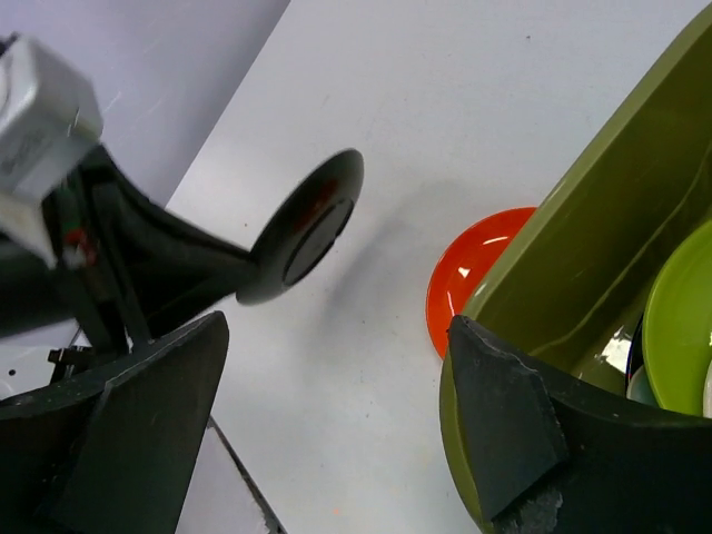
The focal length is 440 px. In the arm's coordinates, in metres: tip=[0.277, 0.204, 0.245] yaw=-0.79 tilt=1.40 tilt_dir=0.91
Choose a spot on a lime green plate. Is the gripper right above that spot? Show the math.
Lime green plate: at (681, 323)
Going straight down, the gripper lands at: (527, 414)
Gap right in the image ≈ 0.102 m
Gap up in the image ≈ 0.020 m
Image right, in the arm's axes = (cos(yaw), sin(yaw)) = (cos(-0.79), sin(-0.79)) = (0.704, -0.710)
Image up, in the arm's axes = (-sin(yaw), cos(yaw)) = (0.710, 0.704)
Move = gap right × image right + gap up × image up = 0.102 × (0.704, -0.710) + 0.020 × (0.710, 0.704) = (0.086, -0.058) m
Goal = tip + move = (0.277, 0.204) + (0.086, -0.058) = (0.363, 0.146) m
Length of the move = √(0.086² + (-0.058)²) = 0.104 m
Lined up (within 0.02 m)? 0.104 ≥ 0.02, so no
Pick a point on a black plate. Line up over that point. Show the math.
Black plate: at (306, 228)
Going straight down, the gripper lands at: (527, 414)
Gap right in the image ≈ -0.088 m
Gap up in the image ≈ 0.111 m
Image right, in the arm's axes = (cos(yaw), sin(yaw)) = (cos(-0.79), sin(-0.79)) = (0.704, -0.710)
Image up, in the arm's axes = (-sin(yaw), cos(yaw)) = (0.710, 0.704)
Move = gap right × image right + gap up × image up = -0.088 × (0.704, -0.710) + 0.111 × (0.710, 0.704) = (0.017, 0.141) m
Goal = tip + move = (0.277, 0.204) + (0.017, 0.141) = (0.294, 0.345) m
Length of the move = √(0.017² + 0.141²) = 0.142 m
Lined up already (within 0.02 m)? 0.142 ≥ 0.02, so no
